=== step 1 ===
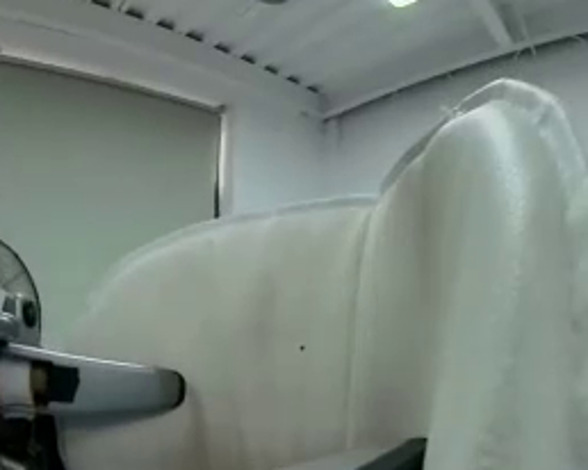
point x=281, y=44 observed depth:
9 feet
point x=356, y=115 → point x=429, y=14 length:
4 feet
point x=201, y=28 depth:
9 feet
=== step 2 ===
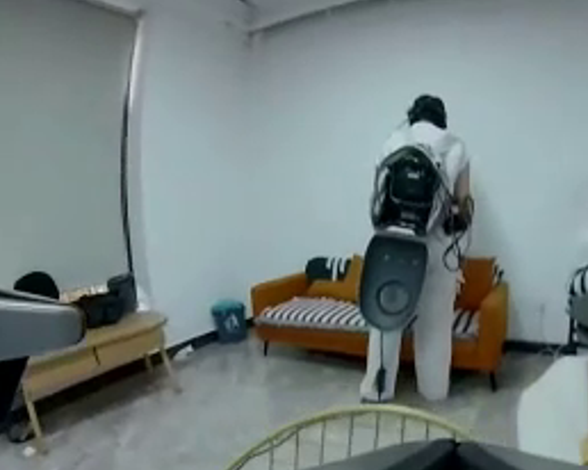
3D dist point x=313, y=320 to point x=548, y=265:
5 feet
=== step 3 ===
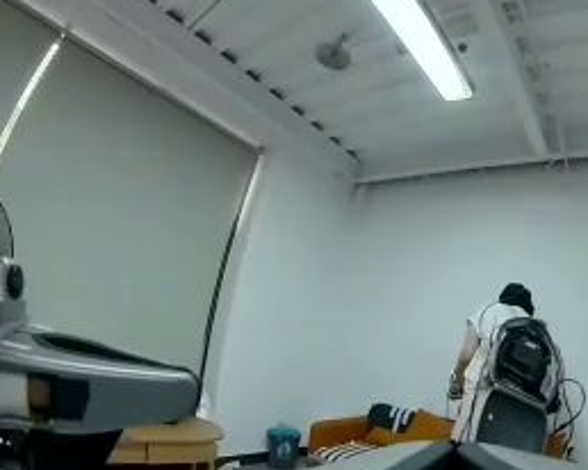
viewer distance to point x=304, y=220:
11 feet
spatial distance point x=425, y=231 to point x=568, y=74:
6 feet
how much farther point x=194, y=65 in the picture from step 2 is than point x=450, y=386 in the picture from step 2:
4 feet
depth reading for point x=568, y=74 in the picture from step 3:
5 feet
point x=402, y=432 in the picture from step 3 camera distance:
8 feet
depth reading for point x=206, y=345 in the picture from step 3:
10 feet
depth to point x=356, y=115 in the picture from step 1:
12 feet
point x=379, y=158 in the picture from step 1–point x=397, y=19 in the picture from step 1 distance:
4 feet
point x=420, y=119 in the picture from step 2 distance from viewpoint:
6 feet
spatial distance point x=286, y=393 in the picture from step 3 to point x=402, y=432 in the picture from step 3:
4 feet
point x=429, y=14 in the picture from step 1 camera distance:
7 feet
